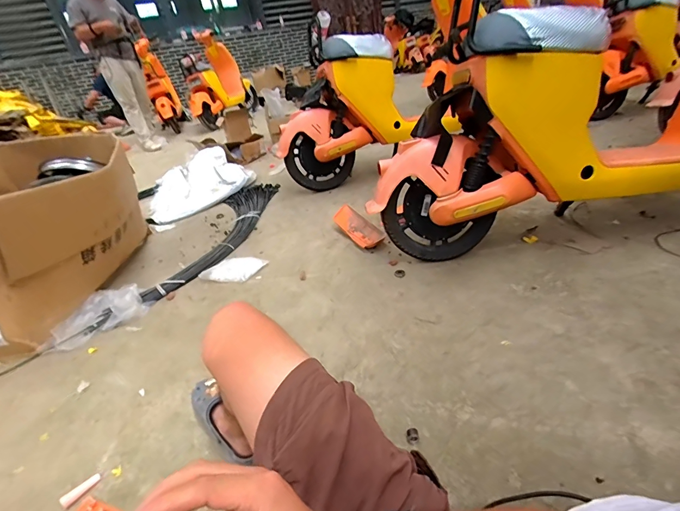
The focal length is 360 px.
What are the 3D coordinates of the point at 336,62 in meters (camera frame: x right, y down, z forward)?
(-0.017, -0.925, 1.717)

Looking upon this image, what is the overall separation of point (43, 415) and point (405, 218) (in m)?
1.138

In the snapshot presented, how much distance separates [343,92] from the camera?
176.6cm

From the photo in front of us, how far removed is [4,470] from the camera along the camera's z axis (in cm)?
77.7

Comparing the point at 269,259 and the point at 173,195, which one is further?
the point at 173,195

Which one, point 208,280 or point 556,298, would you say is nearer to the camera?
point 556,298

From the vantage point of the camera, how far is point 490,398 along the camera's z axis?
77.6 centimetres

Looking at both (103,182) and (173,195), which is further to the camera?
(173,195)

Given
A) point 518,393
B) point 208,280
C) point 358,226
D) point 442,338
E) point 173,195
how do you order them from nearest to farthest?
point 518,393 → point 442,338 → point 208,280 → point 358,226 → point 173,195

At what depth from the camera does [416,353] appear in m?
0.913

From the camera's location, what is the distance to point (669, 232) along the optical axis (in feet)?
4.064

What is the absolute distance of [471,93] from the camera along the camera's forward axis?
998 millimetres

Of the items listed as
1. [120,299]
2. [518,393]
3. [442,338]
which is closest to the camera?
[518,393]

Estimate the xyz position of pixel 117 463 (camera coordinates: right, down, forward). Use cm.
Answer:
(-47.0, 44.0, 75.7)

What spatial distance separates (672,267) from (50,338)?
6.236ft

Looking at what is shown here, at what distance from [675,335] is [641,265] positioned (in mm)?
333

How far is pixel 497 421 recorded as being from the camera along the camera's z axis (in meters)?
0.732

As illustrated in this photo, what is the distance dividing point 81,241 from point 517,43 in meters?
1.399

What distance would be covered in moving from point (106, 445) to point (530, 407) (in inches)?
36.66

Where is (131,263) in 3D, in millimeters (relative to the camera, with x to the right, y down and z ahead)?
(-887, 34, 1528)

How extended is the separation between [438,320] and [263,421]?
71.4cm

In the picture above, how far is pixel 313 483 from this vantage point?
34.8cm

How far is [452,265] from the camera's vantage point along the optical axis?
4.031 feet
